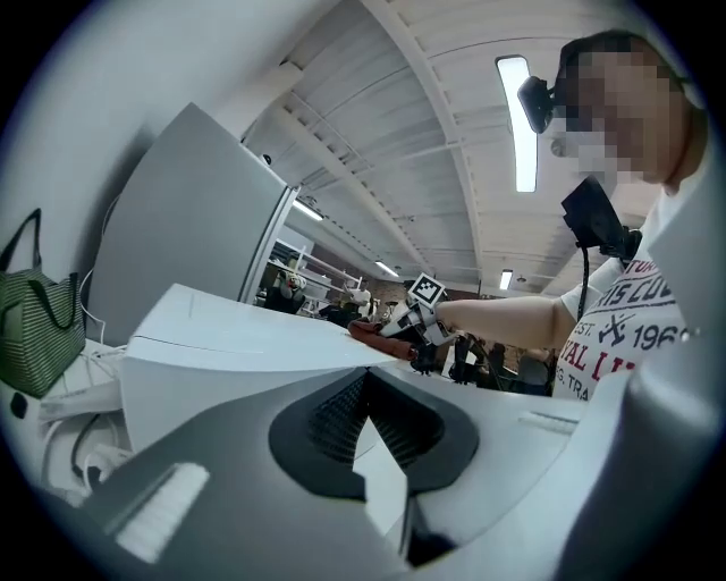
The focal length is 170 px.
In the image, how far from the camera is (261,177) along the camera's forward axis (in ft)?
1.742

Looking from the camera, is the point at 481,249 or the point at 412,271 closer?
the point at 481,249

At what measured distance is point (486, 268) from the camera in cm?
366.1

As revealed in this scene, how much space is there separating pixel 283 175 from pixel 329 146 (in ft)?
4.186

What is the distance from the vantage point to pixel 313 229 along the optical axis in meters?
3.988

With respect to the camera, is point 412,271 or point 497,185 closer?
point 497,185

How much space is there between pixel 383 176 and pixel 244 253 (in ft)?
7.471

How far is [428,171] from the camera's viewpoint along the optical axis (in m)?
1.851

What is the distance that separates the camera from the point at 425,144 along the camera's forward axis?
1485 mm

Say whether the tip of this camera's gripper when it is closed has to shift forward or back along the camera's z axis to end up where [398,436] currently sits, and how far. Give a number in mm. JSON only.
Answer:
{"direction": "back", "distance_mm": 33}

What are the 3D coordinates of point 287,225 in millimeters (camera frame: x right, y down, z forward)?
(-1801, -1443, 3708)

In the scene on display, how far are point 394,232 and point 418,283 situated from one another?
314.7cm

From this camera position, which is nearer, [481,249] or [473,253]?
[481,249]

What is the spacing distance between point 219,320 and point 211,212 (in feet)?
1.549

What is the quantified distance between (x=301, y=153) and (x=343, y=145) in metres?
0.713

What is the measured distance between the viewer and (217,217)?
438mm

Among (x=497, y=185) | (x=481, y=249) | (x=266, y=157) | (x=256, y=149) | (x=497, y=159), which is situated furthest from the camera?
(x=481, y=249)

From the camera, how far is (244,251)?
55.3 cm

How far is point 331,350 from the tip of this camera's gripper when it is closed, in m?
0.165

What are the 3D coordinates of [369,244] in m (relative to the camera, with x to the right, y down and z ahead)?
(0.133, -1.118, 4.468)

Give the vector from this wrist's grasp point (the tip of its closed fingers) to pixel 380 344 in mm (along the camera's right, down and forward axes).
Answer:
(31, 86, 288)

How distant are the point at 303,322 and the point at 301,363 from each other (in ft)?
0.817

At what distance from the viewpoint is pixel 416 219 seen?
2944mm

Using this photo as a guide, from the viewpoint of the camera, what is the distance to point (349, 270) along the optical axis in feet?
15.186

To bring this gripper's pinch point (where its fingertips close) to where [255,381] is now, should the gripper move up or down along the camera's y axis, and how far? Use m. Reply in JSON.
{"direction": "down", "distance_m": 0.027}

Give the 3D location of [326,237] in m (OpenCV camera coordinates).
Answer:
(-0.956, -1.228, 4.155)

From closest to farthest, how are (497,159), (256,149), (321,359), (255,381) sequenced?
(255,381) < (321,359) < (497,159) < (256,149)
